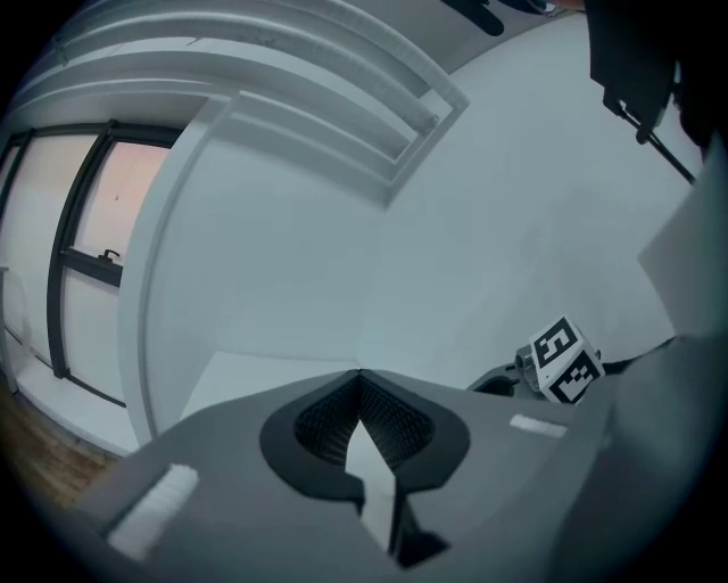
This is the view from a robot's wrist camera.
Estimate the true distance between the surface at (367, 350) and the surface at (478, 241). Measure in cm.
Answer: 61.6
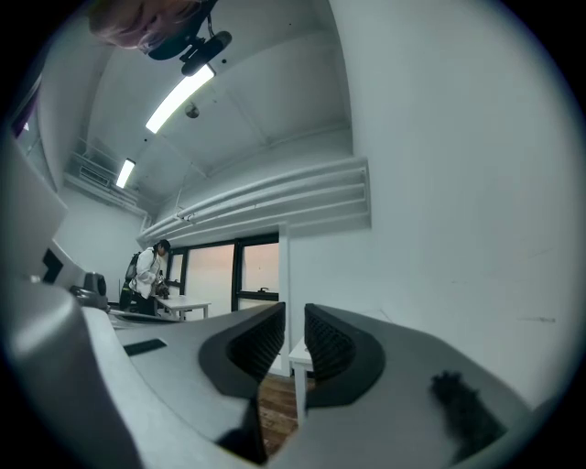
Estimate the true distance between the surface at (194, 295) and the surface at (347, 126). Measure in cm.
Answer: 406.4
